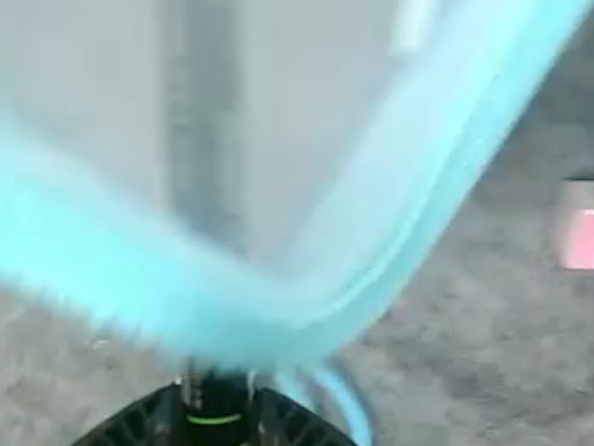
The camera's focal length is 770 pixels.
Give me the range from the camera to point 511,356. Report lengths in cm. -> Around 21.2cm
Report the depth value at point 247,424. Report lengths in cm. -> Around 13.0cm
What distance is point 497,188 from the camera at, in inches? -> Around 7.5in
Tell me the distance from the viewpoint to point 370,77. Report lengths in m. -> Around 0.163m
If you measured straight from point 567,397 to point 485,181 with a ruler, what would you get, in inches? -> Around 2.8in
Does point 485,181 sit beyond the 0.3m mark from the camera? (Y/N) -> N
